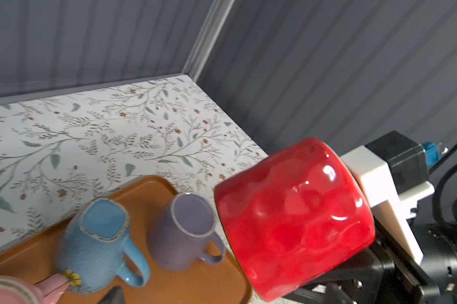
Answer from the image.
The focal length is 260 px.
Prompt: Viewing this photo the right way up, on which side of the purple mug at (x=182, y=232) does the red mug at (x=294, y=211) appear: left or right?
Response: Right

Prompt: If a laser pointer held at the purple mug at (x=182, y=232) put its dot on the red mug at (x=294, y=211), in which direction across the image was it shining, left or right?
Response: Right

Prompt: Would the purple mug at (x=182, y=232) need a longer hook than the red mug at (x=294, y=211) to pull it in to the camera?
Response: Yes

Prompt: With fake shallow focus locked on the nearest part of the scene, which of the red mug at (x=294, y=211) or the purple mug at (x=182, y=232) would look crisper?
Response: The red mug

